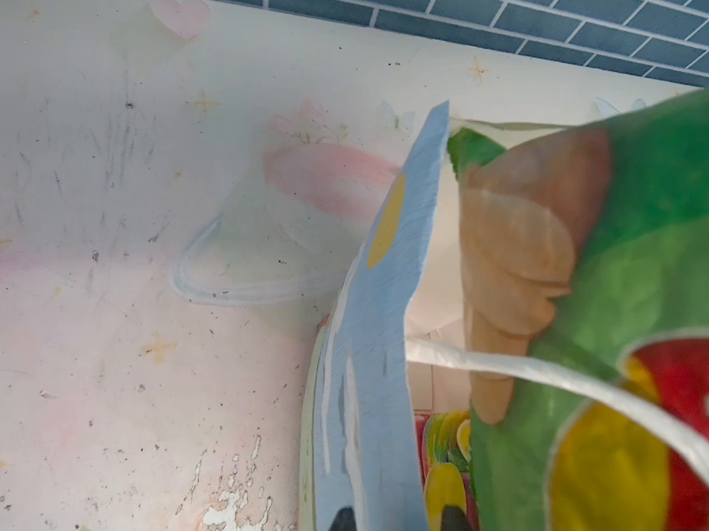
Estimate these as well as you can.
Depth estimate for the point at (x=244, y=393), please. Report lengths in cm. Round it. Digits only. 33
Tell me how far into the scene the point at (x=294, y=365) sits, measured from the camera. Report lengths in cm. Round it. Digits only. 34
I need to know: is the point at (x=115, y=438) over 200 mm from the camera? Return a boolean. true
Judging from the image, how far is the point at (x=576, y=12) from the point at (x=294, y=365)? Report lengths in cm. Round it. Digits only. 53
